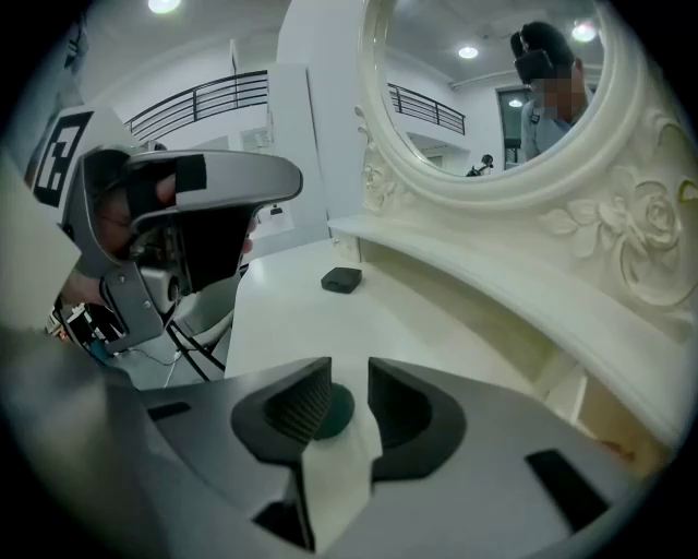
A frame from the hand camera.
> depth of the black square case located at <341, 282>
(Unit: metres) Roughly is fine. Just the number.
0.29
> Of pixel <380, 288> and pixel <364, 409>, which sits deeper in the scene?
pixel <380, 288>
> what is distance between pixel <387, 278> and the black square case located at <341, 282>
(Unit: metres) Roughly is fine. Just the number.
0.10
